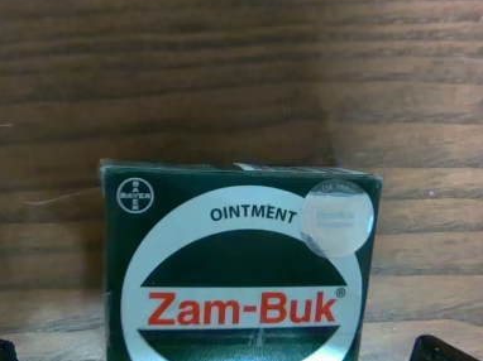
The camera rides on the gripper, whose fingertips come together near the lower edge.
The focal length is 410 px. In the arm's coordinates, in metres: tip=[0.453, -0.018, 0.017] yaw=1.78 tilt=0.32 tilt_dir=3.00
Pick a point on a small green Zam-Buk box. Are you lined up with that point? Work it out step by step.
Small green Zam-Buk box: pixel (239, 246)
Going straight down, the gripper lands at: (200, 359)
Error right in the picture ~ 0.008 m
Error up in the picture ~ 0.028 m
Picture right, in the arm's axes = (cos(yaw), sin(yaw)) = (cos(1.78), sin(1.78)) = (-0.208, 0.978)
Picture up, in the arm's axes = (-sin(yaw), cos(yaw)) = (-0.978, -0.208)
Move = error right * picture right + error up * picture up = 0.008 * (-0.208, 0.978) + 0.028 * (-0.978, -0.208) = (-0.029, 0.002) m
Goal = tip + move = (0.453, -0.018) + (-0.029, 0.002) = (0.424, -0.016) m
Distance to move = sqrt((-0.029)**2 + 0.002**2) = 0.029 m
Lined up (within 0.02 m)? 0.029 >= 0.02, so no
